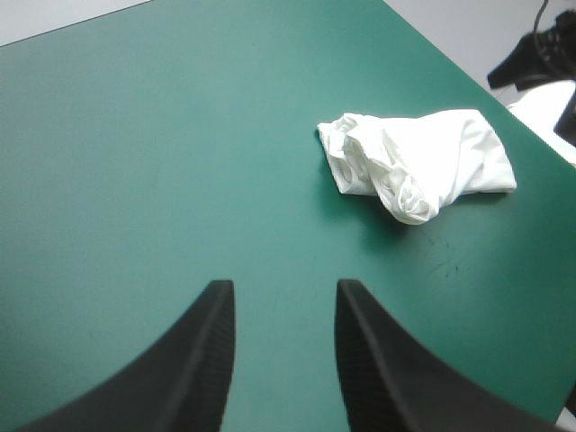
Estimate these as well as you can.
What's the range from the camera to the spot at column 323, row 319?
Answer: 19.0 inches
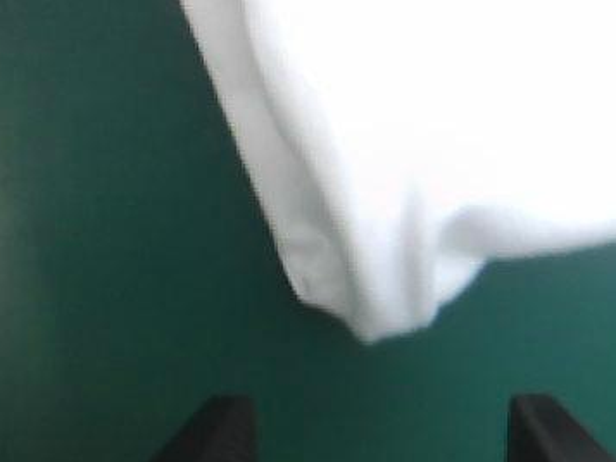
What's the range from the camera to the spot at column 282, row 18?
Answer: 5.4 inches
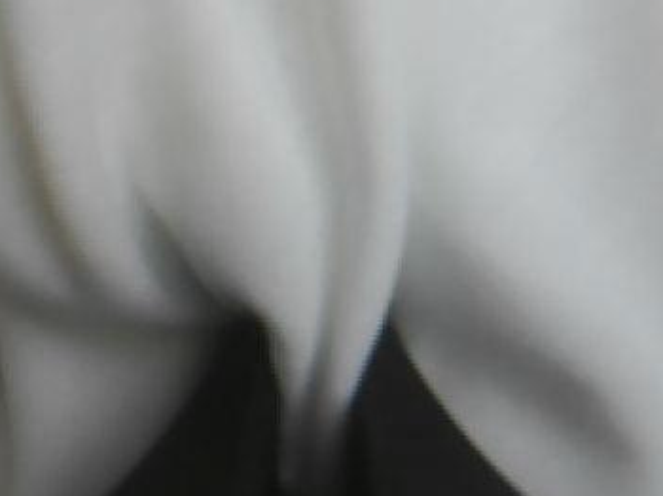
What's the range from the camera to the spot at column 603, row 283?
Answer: 4.8 inches
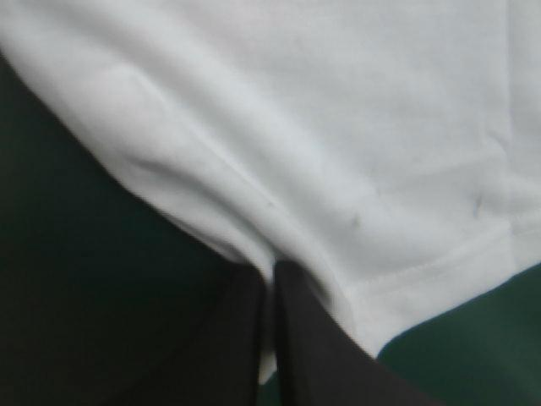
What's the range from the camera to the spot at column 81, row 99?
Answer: 3.5 inches
